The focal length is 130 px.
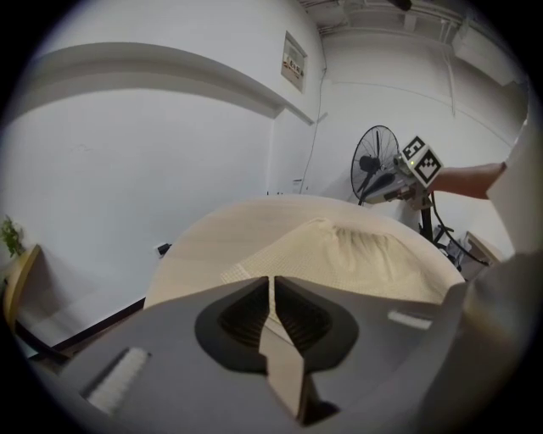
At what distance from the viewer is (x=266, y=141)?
1092 millimetres

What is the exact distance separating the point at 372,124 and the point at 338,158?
59.2 cm

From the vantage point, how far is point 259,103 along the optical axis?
853 millimetres

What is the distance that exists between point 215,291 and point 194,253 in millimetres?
233

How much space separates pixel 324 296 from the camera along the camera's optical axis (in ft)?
0.209

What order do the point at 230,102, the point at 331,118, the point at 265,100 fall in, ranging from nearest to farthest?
the point at 230,102, the point at 265,100, the point at 331,118

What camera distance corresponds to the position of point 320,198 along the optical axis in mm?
736

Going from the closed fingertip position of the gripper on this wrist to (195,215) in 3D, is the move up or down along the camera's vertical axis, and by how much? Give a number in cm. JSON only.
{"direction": "up", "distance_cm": 4.8}

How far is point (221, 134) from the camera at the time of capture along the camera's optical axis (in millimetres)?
732

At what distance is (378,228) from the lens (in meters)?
0.433

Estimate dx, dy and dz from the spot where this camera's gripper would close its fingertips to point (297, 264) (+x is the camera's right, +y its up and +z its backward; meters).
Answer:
(0.042, -0.052, -0.147)

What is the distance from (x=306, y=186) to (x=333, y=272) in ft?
5.241

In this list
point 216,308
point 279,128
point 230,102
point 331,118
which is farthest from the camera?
point 331,118

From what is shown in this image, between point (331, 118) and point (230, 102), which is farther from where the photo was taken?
point (331, 118)

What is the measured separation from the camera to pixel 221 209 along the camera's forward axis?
47.7 cm

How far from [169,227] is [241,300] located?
865mm

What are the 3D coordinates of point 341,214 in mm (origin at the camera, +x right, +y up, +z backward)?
(303, 4, -532)

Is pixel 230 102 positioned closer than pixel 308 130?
Yes

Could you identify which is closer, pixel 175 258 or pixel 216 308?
pixel 216 308

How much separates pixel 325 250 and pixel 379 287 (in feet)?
0.491

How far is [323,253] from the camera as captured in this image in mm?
292

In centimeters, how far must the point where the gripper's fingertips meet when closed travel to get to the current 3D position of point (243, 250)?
19.5

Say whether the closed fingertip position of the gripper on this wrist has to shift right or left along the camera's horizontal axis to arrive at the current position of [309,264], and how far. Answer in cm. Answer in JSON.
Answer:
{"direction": "right", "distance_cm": 6.9}

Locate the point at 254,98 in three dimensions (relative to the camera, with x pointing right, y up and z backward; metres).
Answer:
(-0.154, 0.920, -0.795)

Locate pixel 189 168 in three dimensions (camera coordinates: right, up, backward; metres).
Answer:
(-0.501, 0.279, -0.657)

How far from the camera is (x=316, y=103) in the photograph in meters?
1.244

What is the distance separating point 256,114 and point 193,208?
875 mm
